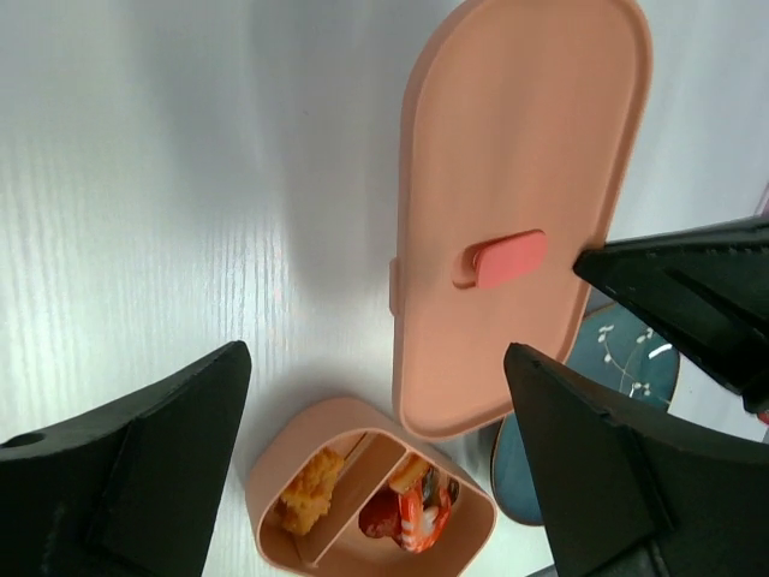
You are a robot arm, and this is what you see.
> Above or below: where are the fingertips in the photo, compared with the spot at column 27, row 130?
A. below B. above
A.
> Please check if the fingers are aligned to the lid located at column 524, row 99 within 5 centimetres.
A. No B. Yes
A.
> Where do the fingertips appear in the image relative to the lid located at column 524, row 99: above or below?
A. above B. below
B.
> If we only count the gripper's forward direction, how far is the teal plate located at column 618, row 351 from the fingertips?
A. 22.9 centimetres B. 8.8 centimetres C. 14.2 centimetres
C.
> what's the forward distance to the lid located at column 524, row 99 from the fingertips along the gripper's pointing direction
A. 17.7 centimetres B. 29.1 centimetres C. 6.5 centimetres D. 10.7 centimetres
C.
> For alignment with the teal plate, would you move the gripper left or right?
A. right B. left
A.
